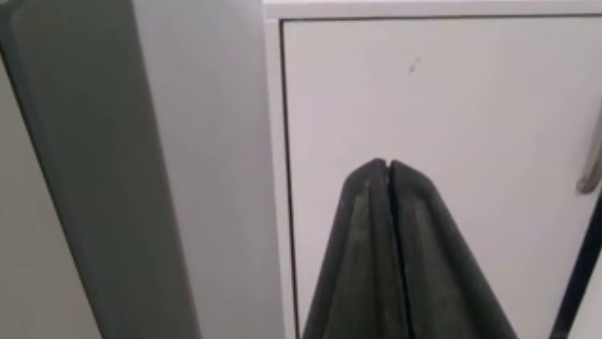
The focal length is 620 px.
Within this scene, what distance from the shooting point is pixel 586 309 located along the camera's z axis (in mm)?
635

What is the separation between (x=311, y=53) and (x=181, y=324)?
0.62 m

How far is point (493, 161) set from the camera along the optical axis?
0.51 metres

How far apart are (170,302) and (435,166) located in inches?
20.22

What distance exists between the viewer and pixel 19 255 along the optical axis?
1.889ft

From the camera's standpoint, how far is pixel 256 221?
3.162 ft

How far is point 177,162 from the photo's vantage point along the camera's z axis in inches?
35.28

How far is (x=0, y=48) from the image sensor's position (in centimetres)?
46.6

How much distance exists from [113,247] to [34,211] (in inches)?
4.83

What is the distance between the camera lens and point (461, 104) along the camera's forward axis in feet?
1.58

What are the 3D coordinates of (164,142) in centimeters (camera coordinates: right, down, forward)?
(-18.8, -3.7, 87.6)

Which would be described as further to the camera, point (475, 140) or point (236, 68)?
point (236, 68)

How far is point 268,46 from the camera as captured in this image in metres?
0.45

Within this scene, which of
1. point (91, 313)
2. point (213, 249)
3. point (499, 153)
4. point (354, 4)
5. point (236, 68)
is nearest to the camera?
point (354, 4)

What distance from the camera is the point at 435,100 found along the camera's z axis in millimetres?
479

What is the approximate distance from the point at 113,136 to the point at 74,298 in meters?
0.17

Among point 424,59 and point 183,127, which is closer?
point 424,59

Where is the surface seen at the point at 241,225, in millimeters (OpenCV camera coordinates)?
(-92, 87, 969)

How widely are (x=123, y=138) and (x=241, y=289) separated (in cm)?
43.5

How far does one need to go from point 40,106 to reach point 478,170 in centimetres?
35.6

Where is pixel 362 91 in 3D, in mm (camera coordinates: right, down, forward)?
(46, -59, 473)

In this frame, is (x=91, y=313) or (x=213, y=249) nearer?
(x=91, y=313)

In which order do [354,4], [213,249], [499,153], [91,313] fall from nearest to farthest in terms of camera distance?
1. [354,4]
2. [499,153]
3. [91,313]
4. [213,249]
